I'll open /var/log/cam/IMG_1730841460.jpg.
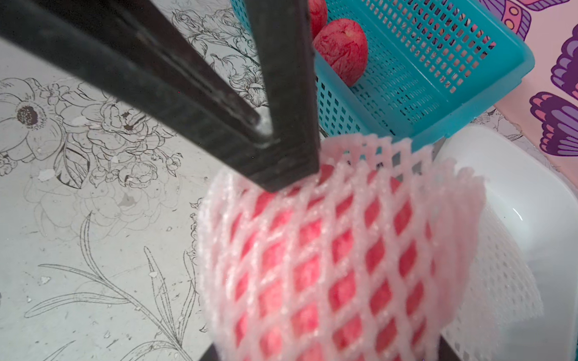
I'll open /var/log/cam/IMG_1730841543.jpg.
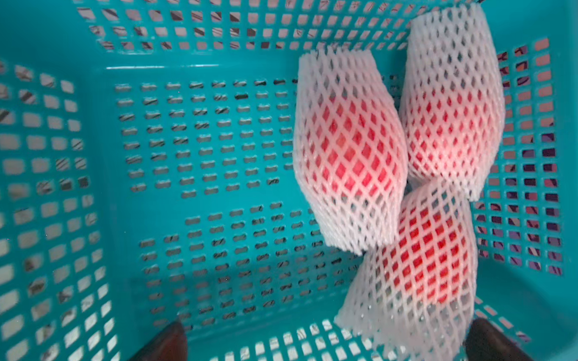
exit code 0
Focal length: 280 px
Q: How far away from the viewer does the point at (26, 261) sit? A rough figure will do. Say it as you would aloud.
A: fifteen centimetres
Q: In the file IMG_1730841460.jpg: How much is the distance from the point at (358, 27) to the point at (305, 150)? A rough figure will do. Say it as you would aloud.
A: thirty-one centimetres
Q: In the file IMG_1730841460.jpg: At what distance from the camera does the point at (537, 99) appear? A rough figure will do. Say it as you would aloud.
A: thirty-seven centimetres
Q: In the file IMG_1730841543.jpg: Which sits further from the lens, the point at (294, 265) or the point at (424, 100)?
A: the point at (294, 265)
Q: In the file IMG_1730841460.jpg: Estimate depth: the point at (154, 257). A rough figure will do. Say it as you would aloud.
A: twenty-six centimetres
